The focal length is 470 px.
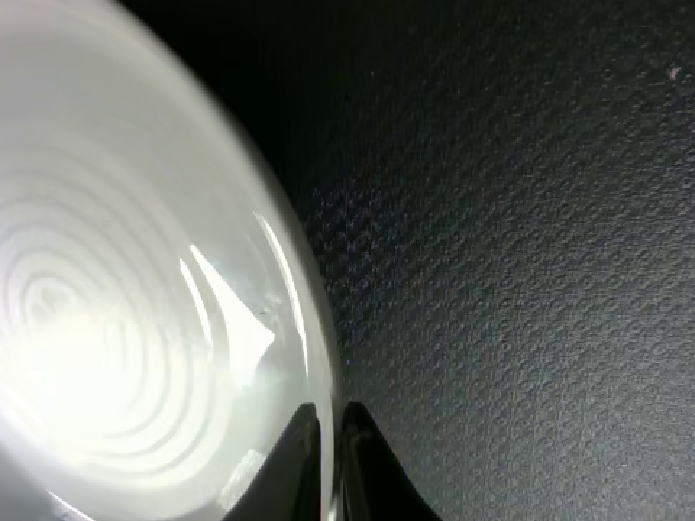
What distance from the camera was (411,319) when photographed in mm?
138

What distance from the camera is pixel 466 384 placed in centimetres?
14.2

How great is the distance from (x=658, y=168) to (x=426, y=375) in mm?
82

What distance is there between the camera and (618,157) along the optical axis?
116 millimetres

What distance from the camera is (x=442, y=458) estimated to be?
0.152 metres

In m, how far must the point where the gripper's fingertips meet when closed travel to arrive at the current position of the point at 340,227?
0.057

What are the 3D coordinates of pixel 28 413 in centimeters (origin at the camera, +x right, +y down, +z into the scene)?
(-10.6, 5.1, 15.2)

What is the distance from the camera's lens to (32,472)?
0.158 m

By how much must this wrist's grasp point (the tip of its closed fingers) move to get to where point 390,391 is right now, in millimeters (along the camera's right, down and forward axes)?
(17, 7, 52)

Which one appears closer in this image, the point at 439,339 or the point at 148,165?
the point at 148,165

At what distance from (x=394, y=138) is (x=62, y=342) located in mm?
116

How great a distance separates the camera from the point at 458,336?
138mm

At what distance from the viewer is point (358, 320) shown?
0.141 meters

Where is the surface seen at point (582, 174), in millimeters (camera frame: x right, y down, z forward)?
(59, -22, 119)

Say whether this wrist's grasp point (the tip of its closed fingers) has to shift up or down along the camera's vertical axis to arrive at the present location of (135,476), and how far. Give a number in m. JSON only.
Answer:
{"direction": "down", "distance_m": 0.037}

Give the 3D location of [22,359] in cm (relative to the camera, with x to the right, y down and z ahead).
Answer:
(-10.4, 3.2, 14.6)

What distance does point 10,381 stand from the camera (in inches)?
5.90

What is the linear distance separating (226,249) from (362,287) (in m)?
0.041

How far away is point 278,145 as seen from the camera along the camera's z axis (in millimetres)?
128

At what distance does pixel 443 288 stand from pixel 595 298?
0.040 m

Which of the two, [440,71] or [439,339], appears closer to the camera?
[440,71]

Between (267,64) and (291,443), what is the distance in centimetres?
9.4

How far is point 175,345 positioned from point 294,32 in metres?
0.090

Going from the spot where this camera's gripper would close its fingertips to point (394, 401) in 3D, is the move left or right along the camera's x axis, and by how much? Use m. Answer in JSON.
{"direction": "right", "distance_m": 0.018}
